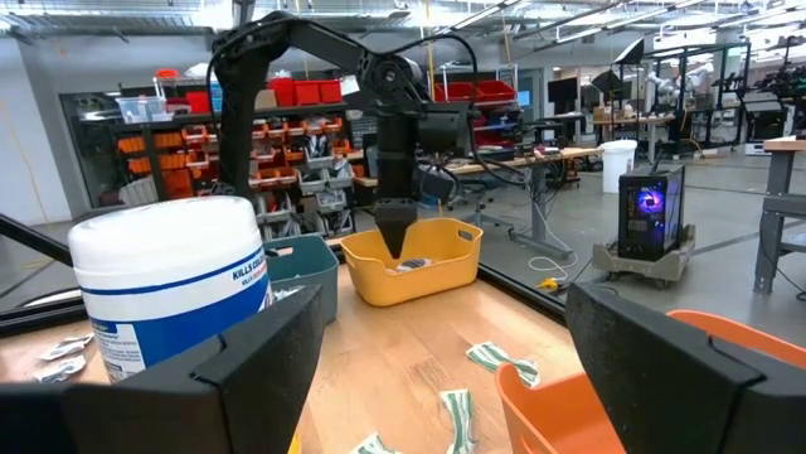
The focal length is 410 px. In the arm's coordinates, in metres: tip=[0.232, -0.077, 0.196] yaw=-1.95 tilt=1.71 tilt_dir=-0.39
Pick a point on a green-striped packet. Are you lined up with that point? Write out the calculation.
Green-striped packet: pixel (457, 401)
Going straight down, the gripper lands: below the image
Error right in the image ≈ 0.017 m
Error up in the image ≈ 0.225 m
Image right, in the arm's axes = (cos(yaw), sin(yaw)) = (cos(-1.95), sin(-1.95)) = (-0.370, -0.929)
Image up, in the arm's axes = (-sin(yaw), cos(yaw)) = (0.929, -0.370)
Move = error right * image right + error up * image up = 0.017 * (-0.370, -0.929) + 0.225 * (0.929, -0.370) = (0.203, -0.099) m
New position = tip + move = (0.232, -0.077) + (0.203, -0.099) = (0.435, -0.176) m
Length of the move = sqrt(0.203^2 + (-0.099)^2) = 0.226 m
Lined up (within 0.02 m)? 0.226 >= 0.02, so no
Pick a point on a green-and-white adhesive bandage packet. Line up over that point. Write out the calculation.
Green-and-white adhesive bandage packet: pixel (488, 355)
Going straight down, the gripper lands: below the image
Error right in the image ≈ 0.057 m
Error up in the image ≈ 0.294 m
Image right, in the arm's axes = (cos(yaw), sin(yaw)) = (cos(-1.95), sin(-1.95)) = (-0.370, -0.929)
Image up, in the arm's axes = (-sin(yaw), cos(yaw)) = (0.929, -0.370)
Move = error right * image right + error up * image up = 0.057 * (-0.370, -0.929) + 0.294 * (0.929, -0.370) = (0.252, -0.162) m
New position = tip + move = (0.232, -0.077) + (0.252, -0.162) = (0.484, -0.239) m
Length of the move = sqrt(0.252^2 + (-0.162)^2) = 0.300 m
Lined up already (within 0.02 m)? 0.300 >= 0.02, so no
